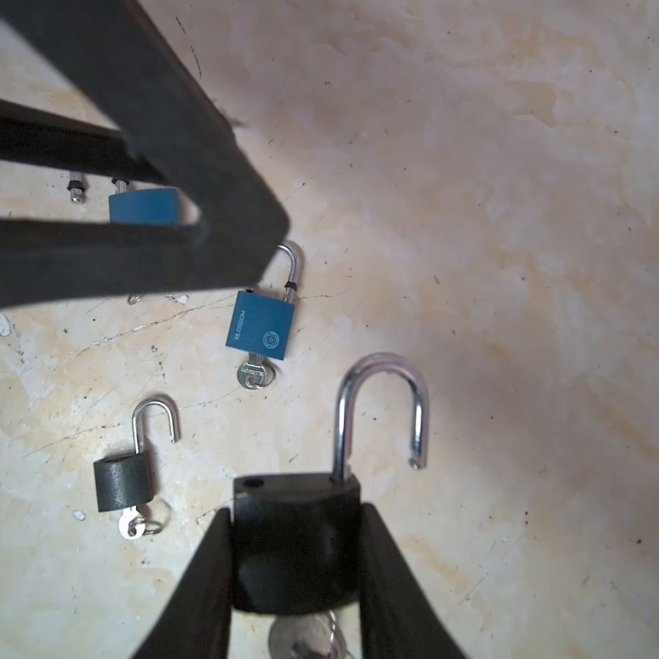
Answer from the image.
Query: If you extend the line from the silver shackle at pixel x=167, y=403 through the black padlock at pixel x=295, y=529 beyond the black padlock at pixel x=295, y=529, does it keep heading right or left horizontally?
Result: Right
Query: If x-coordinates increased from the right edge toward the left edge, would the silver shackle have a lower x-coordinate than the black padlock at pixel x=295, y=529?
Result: No
